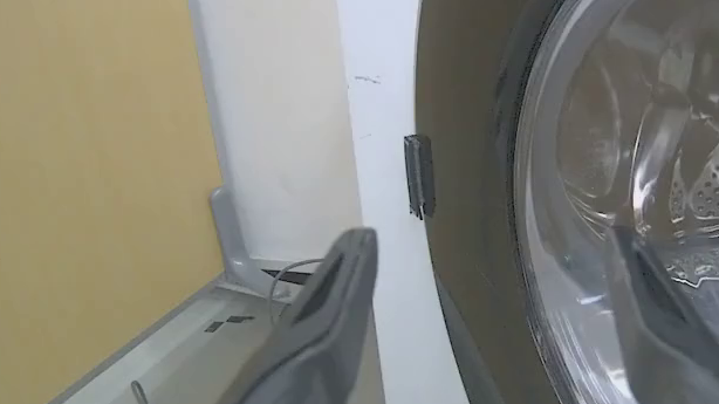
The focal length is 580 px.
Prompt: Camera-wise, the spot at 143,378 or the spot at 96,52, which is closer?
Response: The spot at 96,52 is in front.

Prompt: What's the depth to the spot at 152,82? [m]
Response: Estimated at 1.029 m.

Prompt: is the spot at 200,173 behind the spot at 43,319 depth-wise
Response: yes

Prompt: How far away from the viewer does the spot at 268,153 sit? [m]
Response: It's roughly 1.162 m from the lens.

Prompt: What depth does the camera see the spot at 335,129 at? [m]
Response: Somewhere near 1.088 m.

